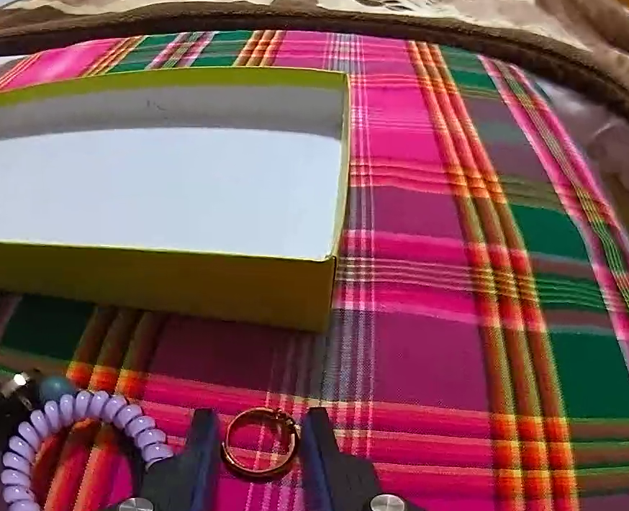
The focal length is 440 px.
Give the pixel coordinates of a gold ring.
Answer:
(260, 445)

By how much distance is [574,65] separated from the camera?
1.524 ft

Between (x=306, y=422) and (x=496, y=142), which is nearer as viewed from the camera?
(x=306, y=422)

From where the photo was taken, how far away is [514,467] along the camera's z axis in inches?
4.52

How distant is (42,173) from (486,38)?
1.655ft

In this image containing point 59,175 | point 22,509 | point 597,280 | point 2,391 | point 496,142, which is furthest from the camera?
point 496,142

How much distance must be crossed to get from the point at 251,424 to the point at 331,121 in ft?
0.571

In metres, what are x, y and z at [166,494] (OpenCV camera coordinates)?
(-0.029, 0.047, 0.075)

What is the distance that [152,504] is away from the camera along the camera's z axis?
0.069m

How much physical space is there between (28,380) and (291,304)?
3.43 inches

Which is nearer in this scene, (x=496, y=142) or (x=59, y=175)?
(x=59, y=175)

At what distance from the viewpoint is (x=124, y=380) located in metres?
0.129

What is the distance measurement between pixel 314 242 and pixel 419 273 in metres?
0.043

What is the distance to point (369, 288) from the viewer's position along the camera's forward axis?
0.162 metres

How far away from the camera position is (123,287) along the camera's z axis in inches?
5.50

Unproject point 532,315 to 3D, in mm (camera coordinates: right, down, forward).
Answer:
(86, 21, 158)

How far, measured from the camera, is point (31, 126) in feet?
0.838

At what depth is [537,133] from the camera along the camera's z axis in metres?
0.266
